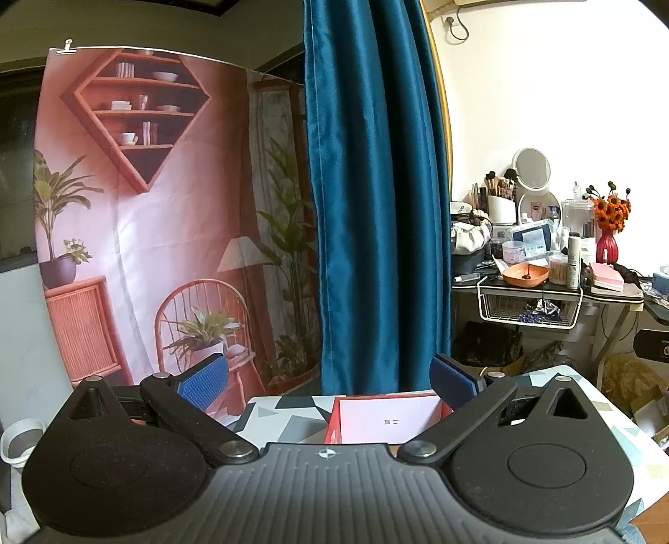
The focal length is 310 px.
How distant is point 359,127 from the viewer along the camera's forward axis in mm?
656

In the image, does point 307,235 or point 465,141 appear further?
point 307,235

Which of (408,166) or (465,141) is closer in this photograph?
(408,166)

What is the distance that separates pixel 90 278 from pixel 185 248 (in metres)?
0.369

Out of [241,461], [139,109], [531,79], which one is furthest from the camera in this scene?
[531,79]

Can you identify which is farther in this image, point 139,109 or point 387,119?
point 139,109

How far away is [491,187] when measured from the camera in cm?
114.6

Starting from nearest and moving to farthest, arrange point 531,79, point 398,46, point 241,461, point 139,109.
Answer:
point 241,461 → point 398,46 → point 139,109 → point 531,79

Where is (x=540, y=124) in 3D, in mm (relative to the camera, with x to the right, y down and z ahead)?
(951, -717, 1040)

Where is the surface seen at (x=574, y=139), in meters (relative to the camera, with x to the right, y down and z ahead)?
(1.089, -0.643, 0.958)

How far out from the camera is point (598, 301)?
65.4 cm

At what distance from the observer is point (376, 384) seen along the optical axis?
0.845 m

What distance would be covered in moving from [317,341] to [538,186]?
130.2cm

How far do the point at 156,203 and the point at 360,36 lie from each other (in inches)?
32.19

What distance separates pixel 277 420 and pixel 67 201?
0.899 meters

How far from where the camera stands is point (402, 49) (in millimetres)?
683

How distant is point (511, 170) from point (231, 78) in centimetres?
127.4

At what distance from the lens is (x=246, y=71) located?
1139 mm

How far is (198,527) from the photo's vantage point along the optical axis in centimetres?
3.6

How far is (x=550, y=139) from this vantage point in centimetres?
102.9

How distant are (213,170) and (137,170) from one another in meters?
0.317

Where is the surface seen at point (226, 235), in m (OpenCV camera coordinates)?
(-0.406, -0.188, 1.167)

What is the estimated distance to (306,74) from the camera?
2.039 feet
